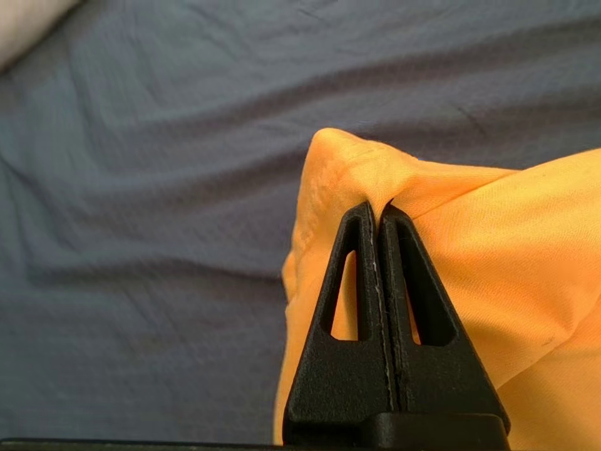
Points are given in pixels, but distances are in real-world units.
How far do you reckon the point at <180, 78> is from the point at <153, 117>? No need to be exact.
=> Somewhere around 40 millimetres.
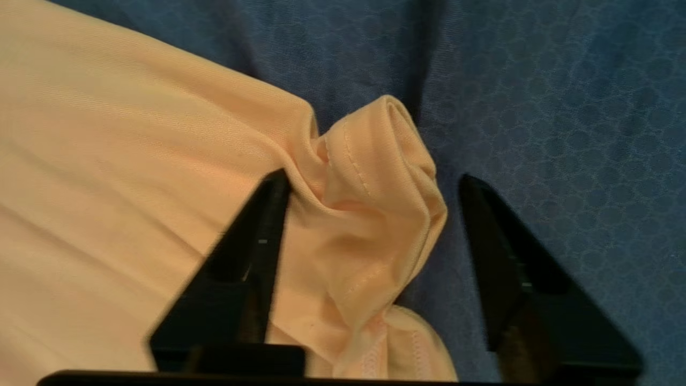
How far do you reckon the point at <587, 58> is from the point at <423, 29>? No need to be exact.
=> Somewhere around 59 millimetres.
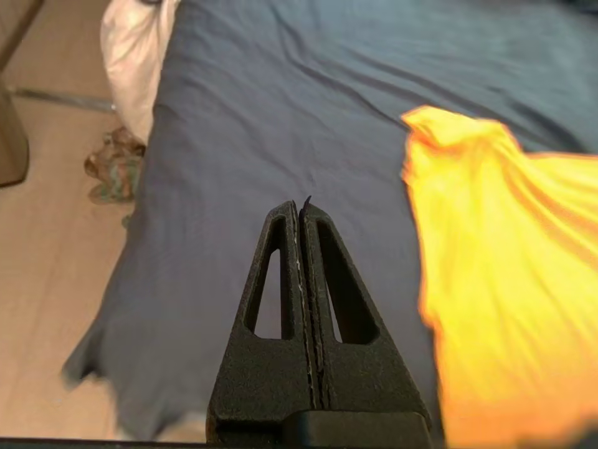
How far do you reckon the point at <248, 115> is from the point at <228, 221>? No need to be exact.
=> Somewhere around 176 millimetres.
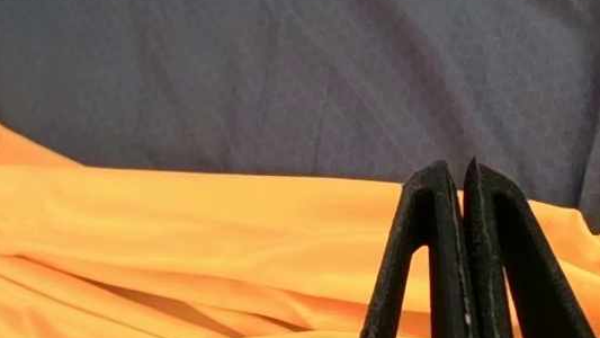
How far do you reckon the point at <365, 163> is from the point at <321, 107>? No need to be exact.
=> Somewhere around 43 millimetres.
